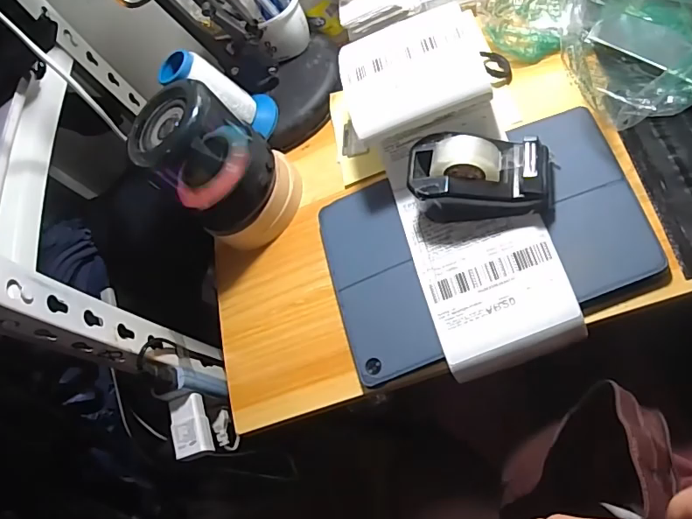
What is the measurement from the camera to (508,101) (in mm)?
444

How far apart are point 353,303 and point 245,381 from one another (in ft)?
0.38

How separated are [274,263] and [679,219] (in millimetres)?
333

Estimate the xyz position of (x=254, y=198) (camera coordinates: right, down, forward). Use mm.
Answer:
(-78, -51, 440)

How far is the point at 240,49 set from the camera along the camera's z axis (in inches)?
18.40

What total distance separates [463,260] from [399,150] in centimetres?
11.1

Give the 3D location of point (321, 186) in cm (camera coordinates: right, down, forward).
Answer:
(-2.4, -6.5, 48.9)

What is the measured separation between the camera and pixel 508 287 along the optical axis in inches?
14.38

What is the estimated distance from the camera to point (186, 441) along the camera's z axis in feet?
1.44

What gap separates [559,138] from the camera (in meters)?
0.40

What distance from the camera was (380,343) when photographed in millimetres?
393

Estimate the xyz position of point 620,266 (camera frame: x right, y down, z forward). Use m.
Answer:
(0.189, 0.001, 0.339)

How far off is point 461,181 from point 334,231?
0.401 feet

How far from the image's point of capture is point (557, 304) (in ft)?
1.14

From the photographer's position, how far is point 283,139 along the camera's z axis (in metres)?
0.51

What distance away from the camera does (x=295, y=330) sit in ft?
1.43

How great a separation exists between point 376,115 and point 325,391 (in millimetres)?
206
